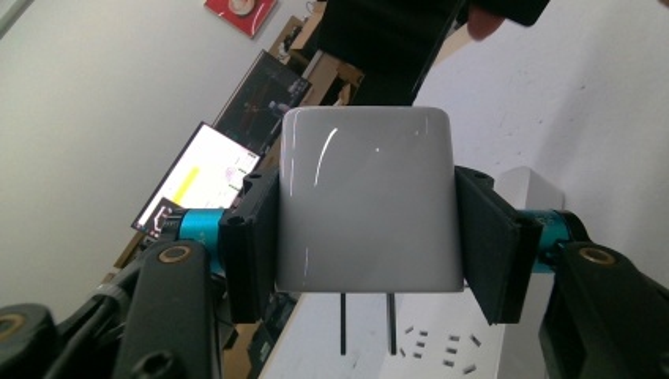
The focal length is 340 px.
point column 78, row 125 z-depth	2.330 m
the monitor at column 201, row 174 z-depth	1.714 m
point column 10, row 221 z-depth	2.220 m
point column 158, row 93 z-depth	2.472 m
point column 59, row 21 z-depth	2.313 m
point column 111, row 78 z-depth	2.391 m
